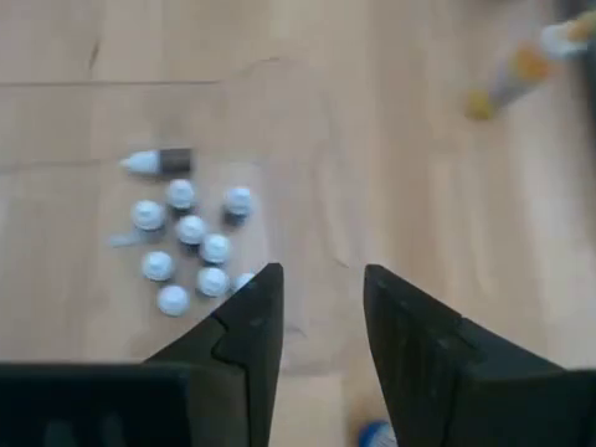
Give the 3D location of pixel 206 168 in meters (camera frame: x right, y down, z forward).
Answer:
(-0.070, -0.043, 0.310)

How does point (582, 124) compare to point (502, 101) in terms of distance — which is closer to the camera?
point (502, 101)

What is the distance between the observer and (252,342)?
6.6 cm

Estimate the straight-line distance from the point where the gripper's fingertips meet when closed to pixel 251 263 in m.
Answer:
0.193

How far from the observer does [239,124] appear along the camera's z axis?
32.7 centimetres

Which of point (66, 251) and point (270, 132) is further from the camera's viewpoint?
point (270, 132)

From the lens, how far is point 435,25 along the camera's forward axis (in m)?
0.411

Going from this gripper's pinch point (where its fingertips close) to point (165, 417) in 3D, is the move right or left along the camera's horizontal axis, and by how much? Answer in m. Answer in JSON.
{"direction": "left", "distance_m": 0.021}

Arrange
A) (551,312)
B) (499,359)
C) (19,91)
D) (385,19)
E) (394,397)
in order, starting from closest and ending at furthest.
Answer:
(499,359) → (394,397) → (19,91) → (551,312) → (385,19)

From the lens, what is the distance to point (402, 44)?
0.393 m

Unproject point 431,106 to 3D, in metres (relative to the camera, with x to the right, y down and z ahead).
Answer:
(0.125, -0.110, 0.380)

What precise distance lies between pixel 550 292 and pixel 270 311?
1.174 feet

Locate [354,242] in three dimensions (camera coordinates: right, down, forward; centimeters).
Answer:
(4.5, 1.5, 32.2)

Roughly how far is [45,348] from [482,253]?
33.7 centimetres

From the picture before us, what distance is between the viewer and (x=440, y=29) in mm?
411

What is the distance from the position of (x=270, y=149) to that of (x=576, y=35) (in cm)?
24.7

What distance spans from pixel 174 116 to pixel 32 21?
5.26 inches

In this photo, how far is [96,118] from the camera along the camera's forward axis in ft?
0.987

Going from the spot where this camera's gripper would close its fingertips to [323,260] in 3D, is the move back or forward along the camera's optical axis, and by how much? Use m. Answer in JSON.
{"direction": "forward", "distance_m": 0.202}

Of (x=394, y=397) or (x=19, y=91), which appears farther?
(x=19, y=91)

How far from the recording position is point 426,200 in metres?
0.349

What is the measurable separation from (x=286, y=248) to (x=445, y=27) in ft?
0.954

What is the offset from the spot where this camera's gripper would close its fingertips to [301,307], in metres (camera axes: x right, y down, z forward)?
(-0.007, 0.043, 0.188)

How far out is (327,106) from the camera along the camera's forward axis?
0.352 metres

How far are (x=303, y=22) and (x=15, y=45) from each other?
23.7 cm

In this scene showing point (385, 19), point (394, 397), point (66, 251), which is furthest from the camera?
point (385, 19)

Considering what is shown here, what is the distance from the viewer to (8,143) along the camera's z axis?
0.281 m
